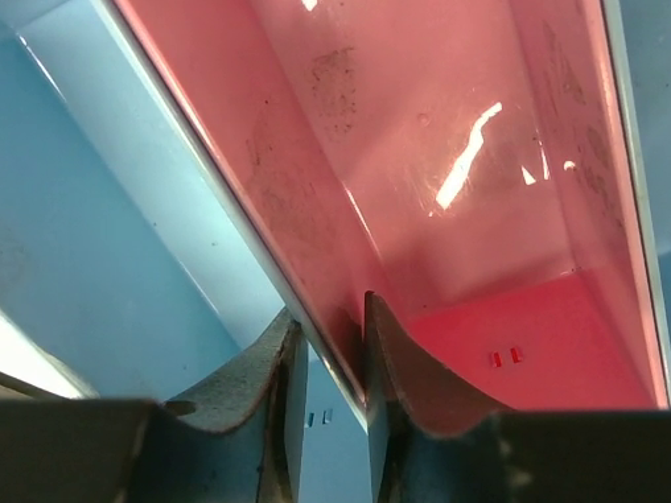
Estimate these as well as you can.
the spot at pixel column 604, row 168 further from lens than the spot at pixel column 317, row 180
Write 1 for yes and 0 for no.
0
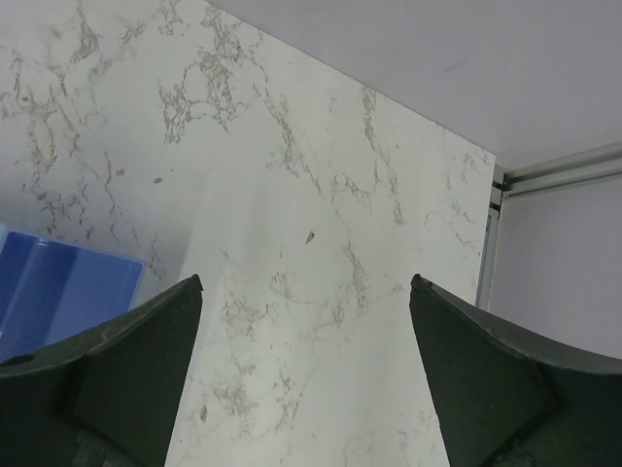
the spot at pixel column 273, row 355 further from lens than the spot at pixel column 41, row 214
Write 1 for yes and 0 for no.
1
